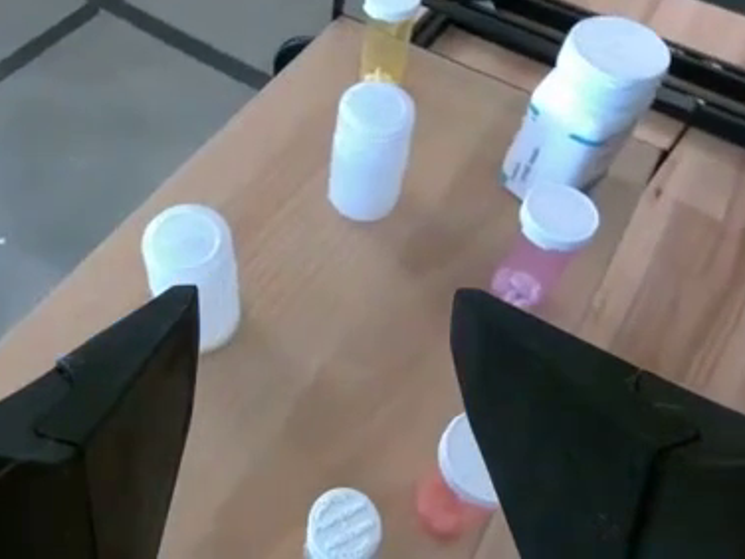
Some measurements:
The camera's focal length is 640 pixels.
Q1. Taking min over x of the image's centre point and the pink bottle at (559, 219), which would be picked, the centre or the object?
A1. the centre

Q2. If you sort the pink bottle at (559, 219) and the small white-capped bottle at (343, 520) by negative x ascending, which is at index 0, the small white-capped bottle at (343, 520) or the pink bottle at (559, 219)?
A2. the pink bottle

